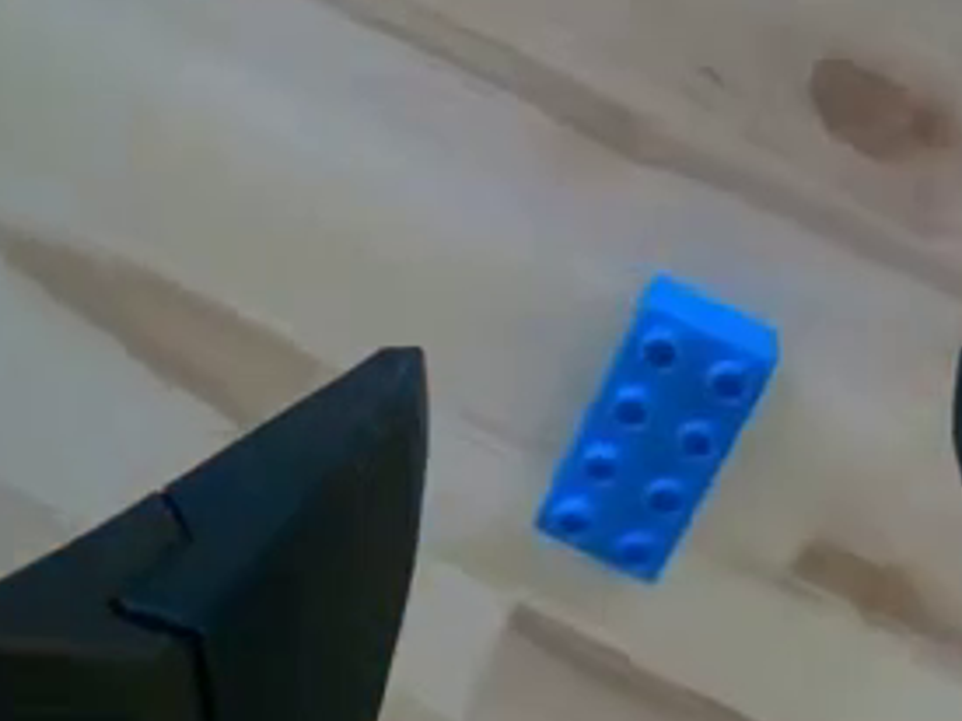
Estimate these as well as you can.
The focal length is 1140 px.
**What's the minimum gripper opening that fits around the oblong blue studded plastic brick near (694, 362)?**
about 3.1 cm

**What distance separates the oblong blue studded plastic brick near (694, 362) from the camera?**
about 24.9 cm

**How long does the oblong blue studded plastic brick near (694, 362) measure from end to end?**
about 6.6 cm

